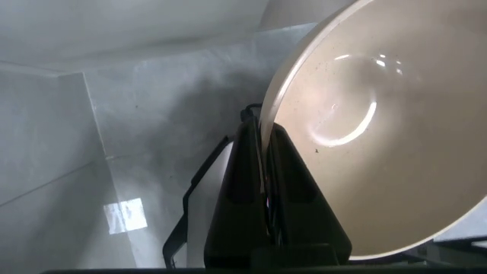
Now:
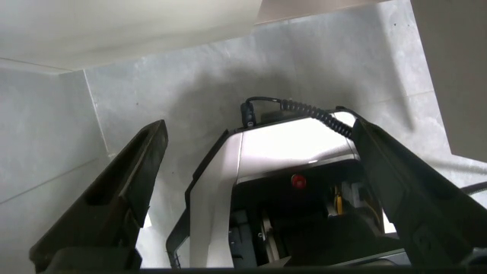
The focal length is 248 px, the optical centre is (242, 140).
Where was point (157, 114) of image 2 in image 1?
[156, 117]
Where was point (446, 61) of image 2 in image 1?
hidden
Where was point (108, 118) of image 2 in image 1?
[106, 120]
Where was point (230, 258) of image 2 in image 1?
hidden
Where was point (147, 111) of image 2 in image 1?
[146, 114]
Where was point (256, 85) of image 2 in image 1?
[256, 90]
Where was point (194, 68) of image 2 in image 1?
[194, 72]
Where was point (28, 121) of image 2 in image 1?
[26, 124]
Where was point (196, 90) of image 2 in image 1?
[196, 94]
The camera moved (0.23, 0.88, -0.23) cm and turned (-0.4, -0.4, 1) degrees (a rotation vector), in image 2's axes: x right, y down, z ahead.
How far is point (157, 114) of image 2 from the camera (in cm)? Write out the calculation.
Match in image 1: (156, 117)
Lens distortion: small
Corrected for the turn = (156, 117) rotated by (0.4, 0.4, -1) degrees = (157, 117)
Parallax in y = 117 - 114 = 3 px, too small to triangulate
Depth by eye ≈ 66.9 cm
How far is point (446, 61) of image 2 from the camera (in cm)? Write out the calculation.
Match in image 1: hidden, so can't triangulate
Depth by eye ≈ 51.3 cm
